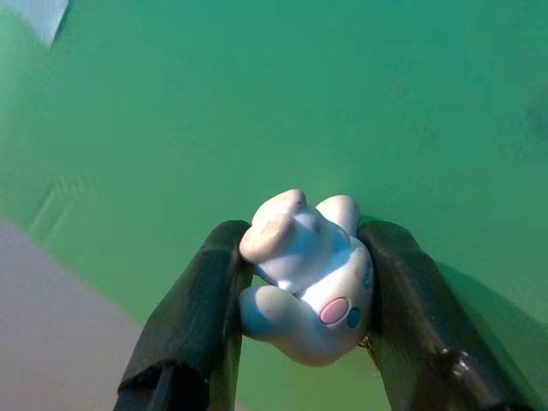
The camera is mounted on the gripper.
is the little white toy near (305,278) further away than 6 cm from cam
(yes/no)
yes
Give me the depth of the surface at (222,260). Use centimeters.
8 cm
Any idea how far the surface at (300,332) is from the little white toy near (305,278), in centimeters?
1 cm
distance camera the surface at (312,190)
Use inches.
4 in
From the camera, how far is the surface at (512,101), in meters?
0.08 m
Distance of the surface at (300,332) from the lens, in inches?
3 in
